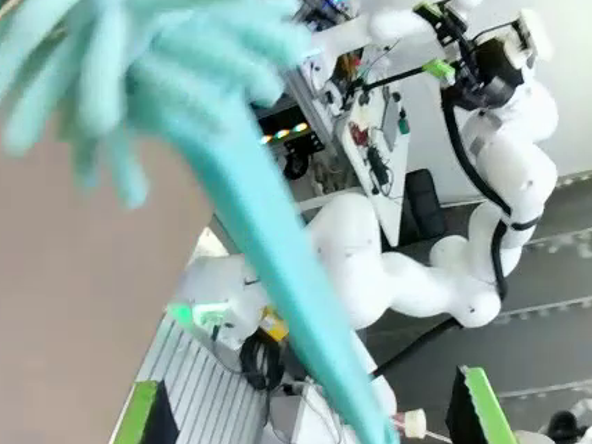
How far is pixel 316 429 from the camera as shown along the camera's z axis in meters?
1.137

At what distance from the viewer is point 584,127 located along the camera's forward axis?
337.7 cm

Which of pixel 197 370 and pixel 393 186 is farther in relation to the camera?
pixel 393 186

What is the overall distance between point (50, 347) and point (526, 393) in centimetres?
281.2

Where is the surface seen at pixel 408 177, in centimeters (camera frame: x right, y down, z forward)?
(72.4, -29.1, 317.7)

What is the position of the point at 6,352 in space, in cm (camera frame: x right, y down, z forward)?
(-33.1, 14.2, 49.2)

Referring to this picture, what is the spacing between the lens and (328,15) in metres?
2.191

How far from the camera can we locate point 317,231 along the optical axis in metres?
0.911

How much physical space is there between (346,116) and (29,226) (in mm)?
1642

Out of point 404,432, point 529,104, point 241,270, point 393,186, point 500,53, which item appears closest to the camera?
point 500,53

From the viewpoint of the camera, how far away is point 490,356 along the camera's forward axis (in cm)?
294.9

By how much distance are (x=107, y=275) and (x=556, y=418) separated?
54.09 inches

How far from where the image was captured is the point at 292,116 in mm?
2485

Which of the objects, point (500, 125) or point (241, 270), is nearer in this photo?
point (500, 125)

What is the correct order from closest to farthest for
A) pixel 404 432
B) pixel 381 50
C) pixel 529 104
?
pixel 529 104 → pixel 404 432 → pixel 381 50

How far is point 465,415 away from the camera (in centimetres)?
12.1

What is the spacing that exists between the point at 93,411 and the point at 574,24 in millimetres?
3560

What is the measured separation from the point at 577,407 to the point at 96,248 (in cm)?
144.0

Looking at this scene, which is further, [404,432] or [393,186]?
[393,186]

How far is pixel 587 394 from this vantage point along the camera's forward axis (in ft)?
7.996

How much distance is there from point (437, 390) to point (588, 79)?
2.454 m

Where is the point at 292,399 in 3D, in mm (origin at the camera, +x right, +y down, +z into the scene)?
(-10, 427, 1163)

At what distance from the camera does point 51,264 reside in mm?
581
